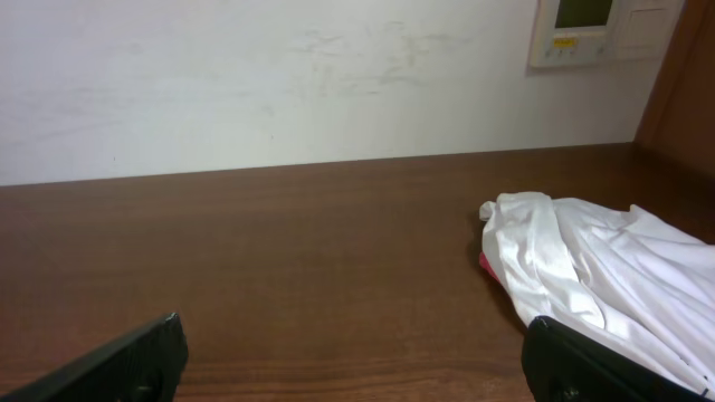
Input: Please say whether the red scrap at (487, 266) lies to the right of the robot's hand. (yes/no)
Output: yes
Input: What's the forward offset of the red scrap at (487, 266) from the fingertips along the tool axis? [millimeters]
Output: 223 millimeters
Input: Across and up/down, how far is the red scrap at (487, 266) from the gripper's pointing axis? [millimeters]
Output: 128 millimeters to the right, 134 millimeters down
